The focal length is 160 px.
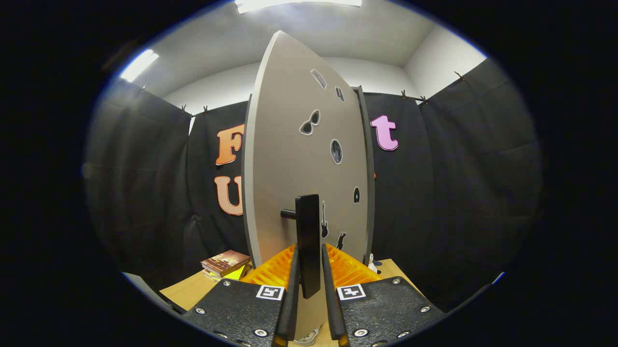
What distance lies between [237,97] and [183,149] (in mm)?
645

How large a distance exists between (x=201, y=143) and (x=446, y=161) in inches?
68.78

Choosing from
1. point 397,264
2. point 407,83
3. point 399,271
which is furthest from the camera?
point 407,83

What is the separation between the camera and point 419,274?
78.5cm

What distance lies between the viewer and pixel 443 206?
78.1cm

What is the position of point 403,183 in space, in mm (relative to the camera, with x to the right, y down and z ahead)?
(564, 25, 874)

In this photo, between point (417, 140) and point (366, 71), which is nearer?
point (417, 140)

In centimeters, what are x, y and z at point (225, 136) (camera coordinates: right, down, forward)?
(-60.4, -34.8, 94.0)

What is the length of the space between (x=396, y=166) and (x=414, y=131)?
0.347 metres

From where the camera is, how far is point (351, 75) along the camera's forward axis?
41.70 inches

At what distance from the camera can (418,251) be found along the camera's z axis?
80.8cm

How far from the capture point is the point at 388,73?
3.442ft

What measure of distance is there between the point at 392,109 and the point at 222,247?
5.505 feet

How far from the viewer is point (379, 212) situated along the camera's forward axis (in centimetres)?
87.7

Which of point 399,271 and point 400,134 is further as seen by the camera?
point 400,134

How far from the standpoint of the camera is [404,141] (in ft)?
2.935

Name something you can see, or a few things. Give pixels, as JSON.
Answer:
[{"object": "wooden tabletop", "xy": [186, 291]}]

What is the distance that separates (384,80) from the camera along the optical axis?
1.039 metres
